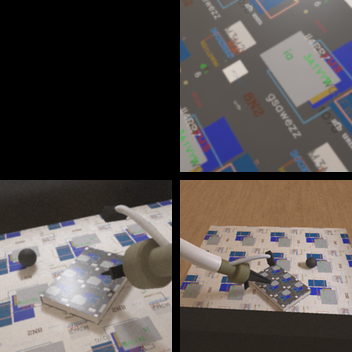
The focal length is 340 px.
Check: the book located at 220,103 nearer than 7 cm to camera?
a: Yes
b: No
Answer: b
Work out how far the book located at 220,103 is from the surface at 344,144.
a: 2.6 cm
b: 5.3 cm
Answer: b
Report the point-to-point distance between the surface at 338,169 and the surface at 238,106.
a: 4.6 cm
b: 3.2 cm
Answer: a
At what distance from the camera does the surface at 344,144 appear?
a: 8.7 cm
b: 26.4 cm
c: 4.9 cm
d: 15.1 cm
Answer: d
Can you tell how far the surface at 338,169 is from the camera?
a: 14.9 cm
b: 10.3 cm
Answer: a
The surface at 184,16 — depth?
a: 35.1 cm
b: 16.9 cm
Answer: b
